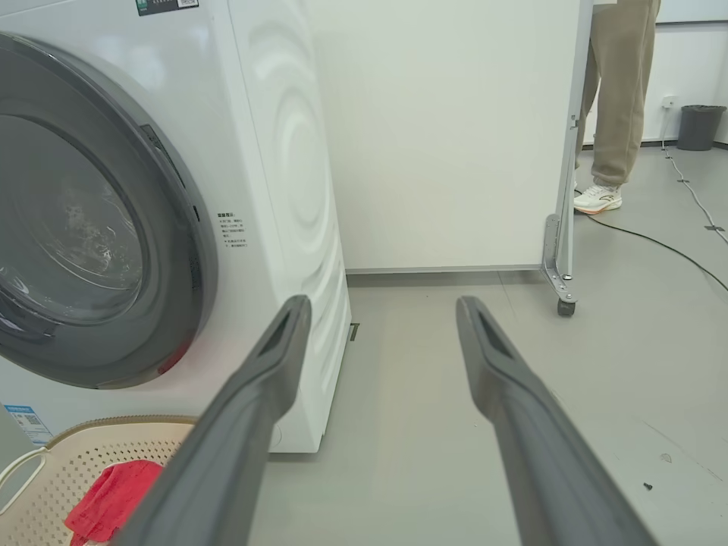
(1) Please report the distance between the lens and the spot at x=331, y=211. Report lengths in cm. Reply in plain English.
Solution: The depth is 82.8 cm.
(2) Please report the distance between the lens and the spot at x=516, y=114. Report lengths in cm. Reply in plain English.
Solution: The depth is 86.7 cm.
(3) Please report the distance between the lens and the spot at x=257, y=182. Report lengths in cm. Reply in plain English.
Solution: The depth is 44.5 cm.
